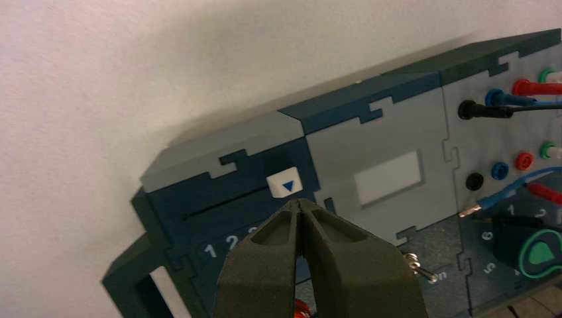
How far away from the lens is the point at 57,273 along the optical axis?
0.25 m

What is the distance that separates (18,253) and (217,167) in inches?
8.17

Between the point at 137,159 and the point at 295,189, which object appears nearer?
the point at 295,189

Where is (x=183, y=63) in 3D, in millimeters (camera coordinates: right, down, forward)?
(-77, -77, 230)

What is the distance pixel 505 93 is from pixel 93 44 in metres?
0.30

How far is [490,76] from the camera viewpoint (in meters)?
0.20

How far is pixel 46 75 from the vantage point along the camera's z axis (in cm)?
21.2

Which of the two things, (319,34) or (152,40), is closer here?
(152,40)

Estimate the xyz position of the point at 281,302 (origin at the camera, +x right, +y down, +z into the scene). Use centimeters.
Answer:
(0.0, 3.4, 6.8)

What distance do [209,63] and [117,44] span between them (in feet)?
0.23

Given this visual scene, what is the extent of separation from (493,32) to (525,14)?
4.0cm

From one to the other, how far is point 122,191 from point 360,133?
200mm

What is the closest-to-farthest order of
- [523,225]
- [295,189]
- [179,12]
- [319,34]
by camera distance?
1. [295,189]
2. [523,225]
3. [179,12]
4. [319,34]

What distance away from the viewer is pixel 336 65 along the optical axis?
257mm

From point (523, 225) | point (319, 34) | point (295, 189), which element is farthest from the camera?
point (319, 34)

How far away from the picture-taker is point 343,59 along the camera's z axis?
0.845 ft

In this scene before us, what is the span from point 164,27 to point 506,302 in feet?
1.23

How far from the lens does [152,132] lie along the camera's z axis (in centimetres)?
23.8

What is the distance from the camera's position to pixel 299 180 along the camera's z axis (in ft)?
0.56

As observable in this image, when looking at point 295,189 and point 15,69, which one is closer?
point 295,189

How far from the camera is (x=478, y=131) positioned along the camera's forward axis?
20.4cm

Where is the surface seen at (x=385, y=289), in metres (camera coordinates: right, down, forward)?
(0.026, 0.031, 0.069)

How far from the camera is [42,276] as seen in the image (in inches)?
9.70
